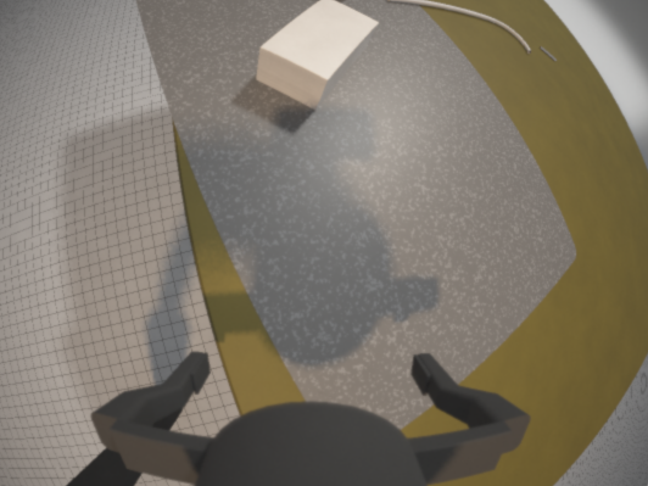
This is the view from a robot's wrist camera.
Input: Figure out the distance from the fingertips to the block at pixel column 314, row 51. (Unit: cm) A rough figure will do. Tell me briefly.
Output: Around 18 centimeters, I'd say.
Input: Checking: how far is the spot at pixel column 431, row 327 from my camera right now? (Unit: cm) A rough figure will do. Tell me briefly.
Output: It's about 18 centimeters away.
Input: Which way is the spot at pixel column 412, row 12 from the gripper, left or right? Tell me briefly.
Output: For the spot at pixel column 412, row 12, it's right.
